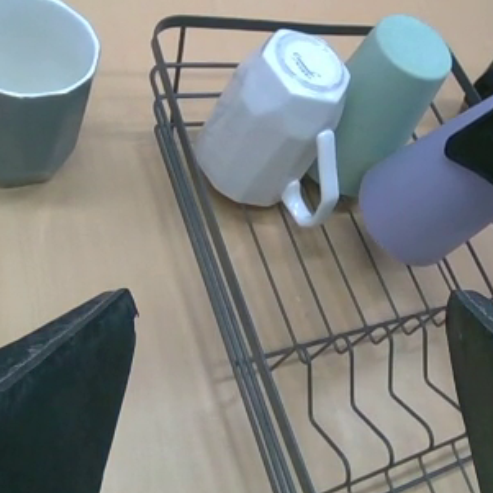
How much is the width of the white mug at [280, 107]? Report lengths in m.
Probably around 0.081 meters.
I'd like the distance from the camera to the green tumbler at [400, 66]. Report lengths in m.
The depth is 0.418 meters.
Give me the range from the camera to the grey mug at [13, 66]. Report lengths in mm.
That's 384 millimeters.
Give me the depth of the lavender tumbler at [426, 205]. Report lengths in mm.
I'd estimate 407 millimeters.
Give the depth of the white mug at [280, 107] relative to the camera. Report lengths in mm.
The depth is 395 millimeters.
